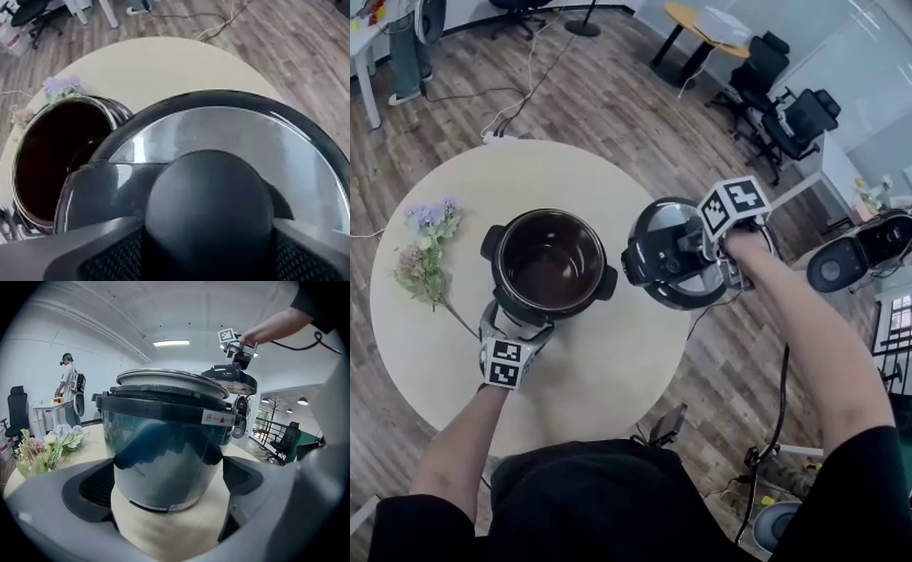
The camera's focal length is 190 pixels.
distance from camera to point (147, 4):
1.93 metres
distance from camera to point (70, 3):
2.14 metres
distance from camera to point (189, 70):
0.61 metres
